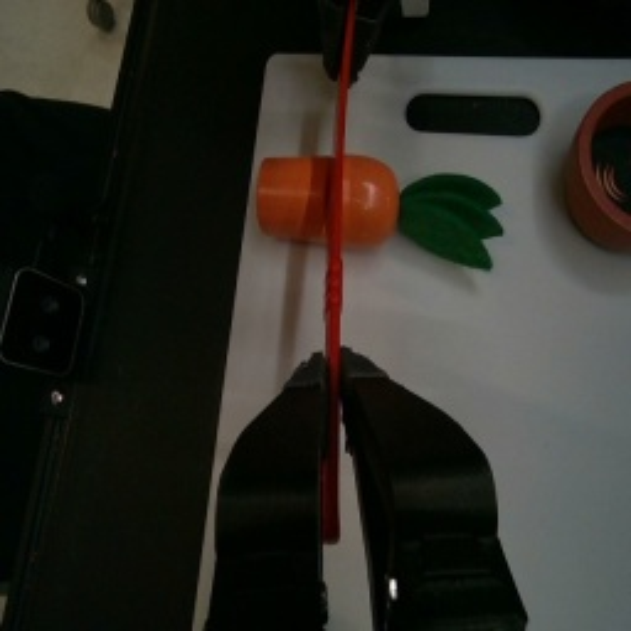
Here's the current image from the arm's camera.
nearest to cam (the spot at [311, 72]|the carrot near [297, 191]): the carrot near [297, 191]
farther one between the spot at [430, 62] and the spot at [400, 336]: the spot at [430, 62]
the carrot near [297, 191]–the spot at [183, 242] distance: 3.6 in
